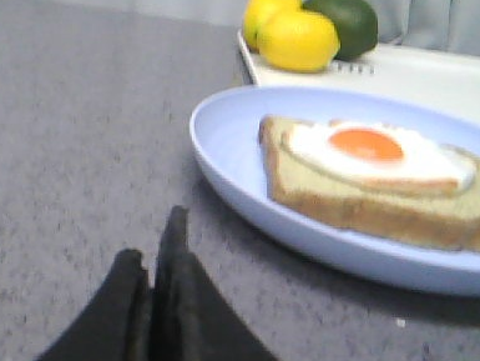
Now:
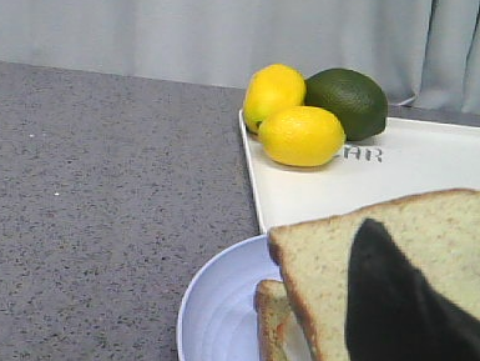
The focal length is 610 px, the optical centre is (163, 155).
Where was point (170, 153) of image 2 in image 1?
[172, 57]
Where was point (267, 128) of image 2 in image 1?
[266, 28]
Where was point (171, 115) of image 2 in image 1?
[172, 36]
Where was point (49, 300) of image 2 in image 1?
[64, 131]
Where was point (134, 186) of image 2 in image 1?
[139, 74]
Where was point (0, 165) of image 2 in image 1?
[11, 54]
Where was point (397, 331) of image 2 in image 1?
on the gripper
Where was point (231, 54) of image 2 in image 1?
out of view
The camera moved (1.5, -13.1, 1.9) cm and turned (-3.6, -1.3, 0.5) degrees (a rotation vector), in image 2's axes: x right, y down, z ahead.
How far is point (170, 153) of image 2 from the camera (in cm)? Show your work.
In image 1: (172, 57)
Lens distortion: small
With the camera's turn undone = (172, 57) rotated by (3.6, 1.3, -0.5) degrees = (185, 17)
Disparity in y = 17 - 153 = -136 px
Pixels from centre = 17 - 155 = -138 px
Depth = (focal length * move down - pixels from centre * move ahead) / disparity = (610 * (-13.1) - (-138) * 1.9) / (-136) = (-7991 - (-262.2)) / (-136) = -7728.8 / (-136) = 56.8 cm
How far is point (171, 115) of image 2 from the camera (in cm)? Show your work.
In image 1: (172, 36)
Lens distortion: small
With the camera's turn undone = (172, 36) rotated by (3.6, 1.3, -0.5) degrees = (185, -5)
Disparity in y = -5 - 115 = -120 px
Pixels from centre = -5 - 155 = -160 px
Depth = (focal length * move down - pixels from centre * move ahead) / disparity = (610 * (-13.1) - (-160) * 1.9) / (-120) = (-7991 - (-304)) / (-120) = -7687 / (-120) = 64.1 cm
